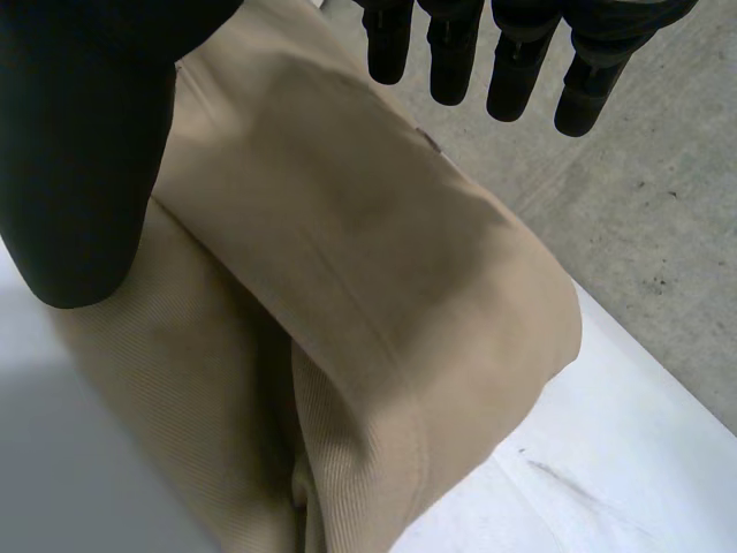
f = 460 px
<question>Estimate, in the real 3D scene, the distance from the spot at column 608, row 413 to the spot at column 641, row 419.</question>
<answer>approximately 61 mm</answer>
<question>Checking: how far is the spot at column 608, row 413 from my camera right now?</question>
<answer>approximately 303 mm</answer>
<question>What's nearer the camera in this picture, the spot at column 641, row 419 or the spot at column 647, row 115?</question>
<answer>the spot at column 641, row 419</answer>
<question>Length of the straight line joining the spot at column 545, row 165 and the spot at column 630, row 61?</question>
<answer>approximately 170 mm</answer>
